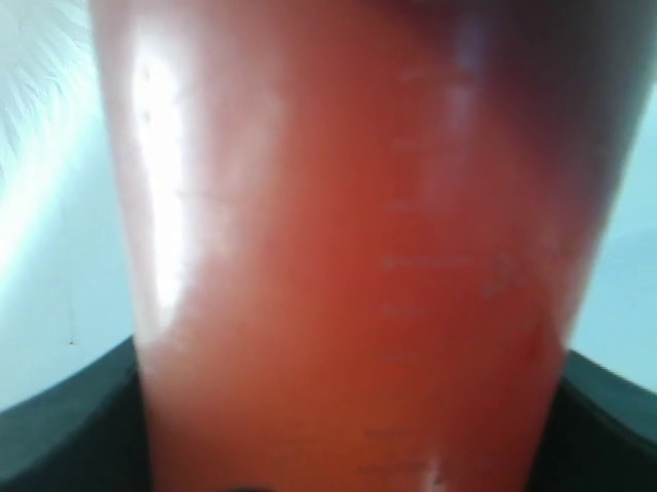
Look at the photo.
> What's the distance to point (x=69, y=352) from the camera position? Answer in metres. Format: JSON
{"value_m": 0.426}
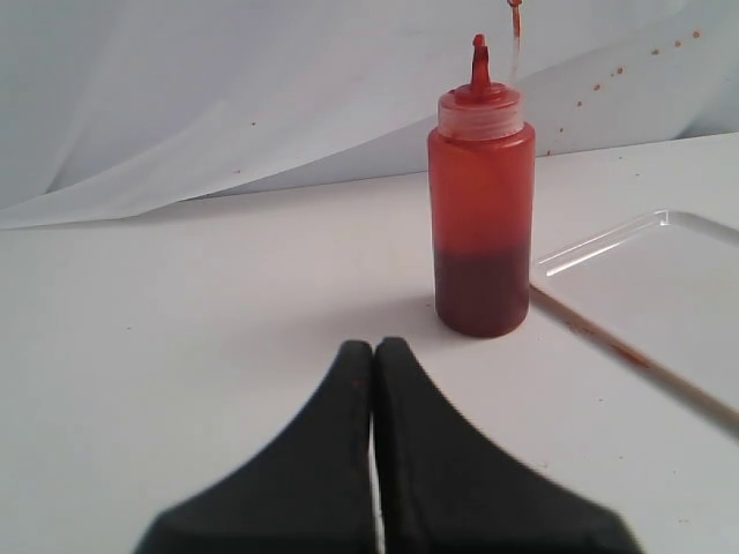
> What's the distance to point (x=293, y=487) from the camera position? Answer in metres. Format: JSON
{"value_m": 0.067}
